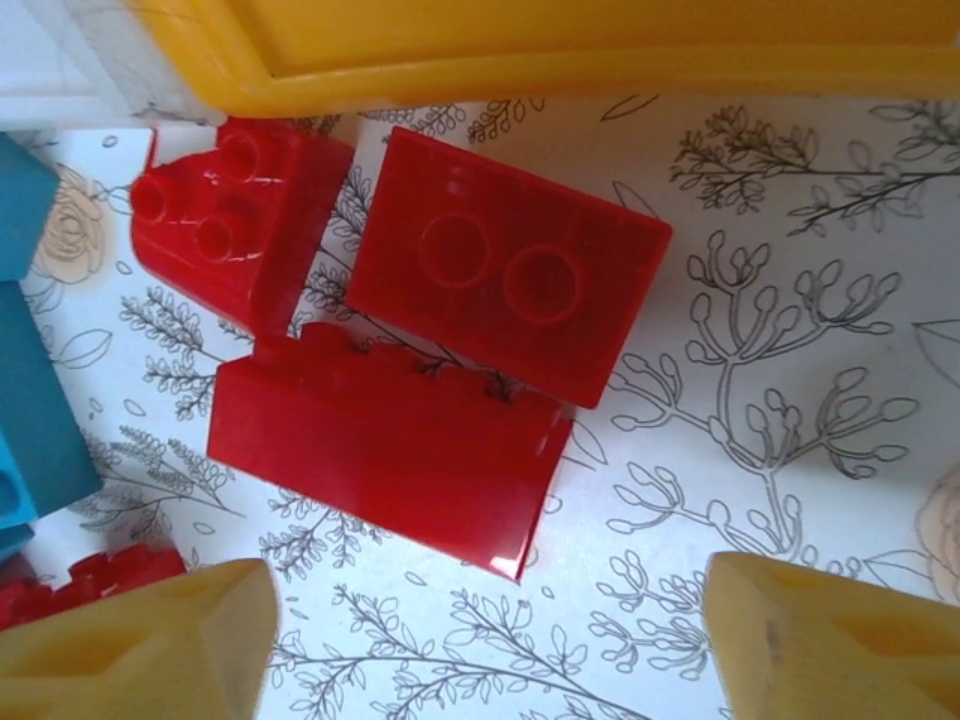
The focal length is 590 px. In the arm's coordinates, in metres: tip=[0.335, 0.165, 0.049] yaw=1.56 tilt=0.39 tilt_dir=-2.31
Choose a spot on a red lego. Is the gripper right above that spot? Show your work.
Red lego: at (231, 218)
Spot straight below the gripper: (506, 554)
Error right in the picture ≈ -0.053 m
Error up in the picture ≈ 0.058 m
Picture right, in the arm's axes = (cos(yaw), sin(yaw)) = (cos(1.56), sin(1.56)) = (0.011, 1.000)
Picture up, in the arm's axes = (-sin(yaw), cos(yaw)) = (-1.000, 0.011)
Move = error right × picture right + error up × picture up = -0.053 × (0.011, 1.000) + 0.058 × (-1.000, 0.011) = (-0.059, -0.052) m
New position = tip + move = (0.335, 0.165) + (-0.059, -0.052) = (0.276, 0.113) m
Distance to move = √((-0.059)² + (-0.052)²) = 0.079 m
Lined up (within 0.02 m)? 0.079 ≥ 0.02, so no
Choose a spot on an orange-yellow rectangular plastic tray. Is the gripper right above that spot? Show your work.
Orange-yellow rectangular plastic tray: at (255, 56)
Spot straight below the gripper: (506, 554)
Error right in the picture ≈ -0.032 m
Error up in the picture ≈ 0.080 m
Picture right, in the arm's axes = (cos(yaw), sin(yaw)) = (cos(1.56), sin(1.56)) = (0.011, 1.000)
Picture up, in the arm's axes = (-sin(yaw), cos(yaw)) = (-1.000, 0.011)
Move = error right × picture right + error up × picture up = -0.032 × (0.011, 1.000) + 0.080 × (-1.000, 0.011) = (-0.080, -0.031) m
New position = tip + move = (0.335, 0.165) + (-0.080, -0.031) = (0.255, 0.134) m
Distance to move = √((-0.080)² + (-0.031)²) = 0.086 m
Lined up (within 0.02 m)? 0.086 ≥ 0.02, so no
